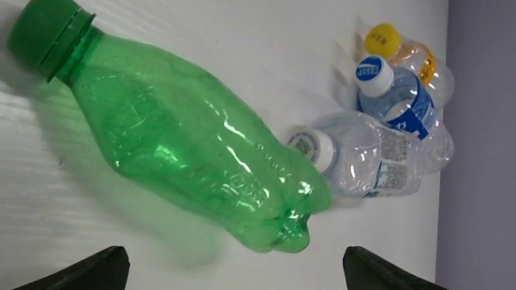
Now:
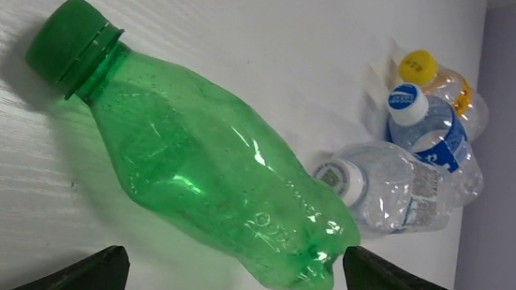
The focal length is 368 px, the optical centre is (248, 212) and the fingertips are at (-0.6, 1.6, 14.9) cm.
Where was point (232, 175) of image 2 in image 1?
[206, 142]
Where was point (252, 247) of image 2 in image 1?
[231, 209]
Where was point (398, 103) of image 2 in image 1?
[365, 75]
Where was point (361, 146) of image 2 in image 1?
[332, 117]
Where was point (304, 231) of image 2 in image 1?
[278, 192]
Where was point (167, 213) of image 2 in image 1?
[150, 182]
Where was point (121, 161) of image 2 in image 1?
[104, 136]
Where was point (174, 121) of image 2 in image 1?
[149, 98]
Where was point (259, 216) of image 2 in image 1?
[234, 178]
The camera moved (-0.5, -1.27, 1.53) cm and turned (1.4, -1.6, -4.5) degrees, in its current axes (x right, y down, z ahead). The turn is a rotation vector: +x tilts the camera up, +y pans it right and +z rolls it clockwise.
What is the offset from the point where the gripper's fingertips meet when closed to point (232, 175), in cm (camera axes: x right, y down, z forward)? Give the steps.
Same point in image 1: (206, 142)
Lens distortion: small
Without the rotation = (206, 142) rotated by (-1.4, 1.6, 4.5) degrees = (222, 149)
Shift in y = 149 - 175 = -26 px
Pixels from centre = 149 - 212 = -63 px
Depth = (focal length * move down - pixels from centre * move ahead) / shift = (368 * (-1.27) - (-63) * 1.53) / (-26) = (-467.36 - (-96.39)) / (-26) = -370.97 / (-26) = 14.3 cm
Right of the camera = (x - centre x) * depth / focal length = (232 - 248) * 14.3 / 368 = -0.6 cm
Down from the camera = (y - centre y) * depth / focal length = (175 - 212) * 14.3 / 368 = -1.4 cm
From the fingertips = (right, down, depth) - fingertips = (-0.6, -1.4, 14.3) - (-0.6, 1.6, 14.9) = (0.0, -3.0, -0.6) cm
Would the fingertips close on that exact spot? no
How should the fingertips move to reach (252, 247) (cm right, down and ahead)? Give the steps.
Same point in image 1: (231, 209)
Lens distortion: small
Without the rotation = (231, 209) rotated by (-1.4, 1.6, 4.5) degrees = (241, 217)
Shift in y = 217 - 247 = -30 px
Pixels from centre = 217 - 212 = 5 px
Depth = (focal length * move down - pixels from centre * move ahead) / shift = (368 * (-1.27) - 5 * 1.53) / (-30) = (-467.36 - 7.65) / (-30) = -475.01 / (-30) = 15.8 cm
Right of the camera = (x - centre x) * depth / focal length = (252 - 248) * 15.8 / 368 = 0.2 cm
Down from the camera = (y - centre y) * depth / focal length = (247 - 212) * 15.8 / 368 = 1.5 cm
From the fingertips = (right, down, depth) - fingertips = (0.2, 1.5, 15.8) - (-0.6, 1.6, 14.9) = (0.8, -0.1, 0.9) cm
Would the fingertips close on that exact spot? maybe
